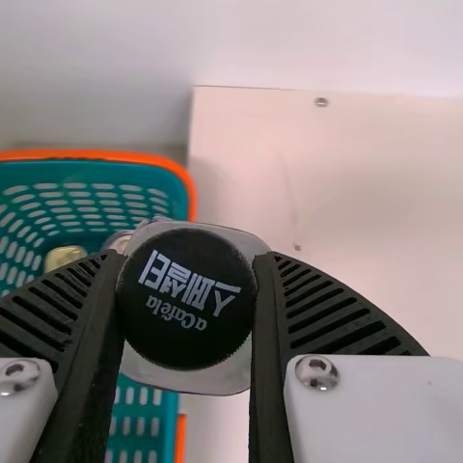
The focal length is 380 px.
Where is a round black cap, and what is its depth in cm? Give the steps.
Location: (186, 286)
Endpoints: (186, 229), (186, 369)
Apparent size = 369 - 229 = 140 px
True size ≈ 3.9 cm
Distance from the camera = focal length * true size / apparent size = 380 * 3.9 / 140 = 10.6 cm
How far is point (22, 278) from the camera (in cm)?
50.0
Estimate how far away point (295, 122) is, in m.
0.49
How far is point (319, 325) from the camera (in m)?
0.09
